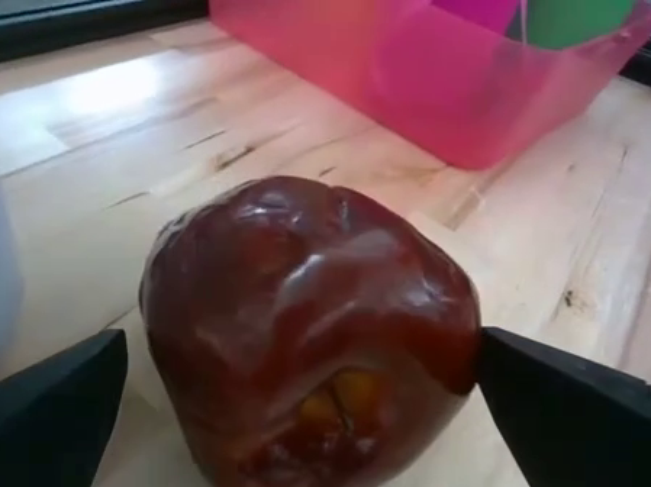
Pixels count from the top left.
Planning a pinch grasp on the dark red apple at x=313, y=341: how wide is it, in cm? Around 6.8 centimeters
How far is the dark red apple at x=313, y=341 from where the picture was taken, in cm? Around 8.2 centimeters
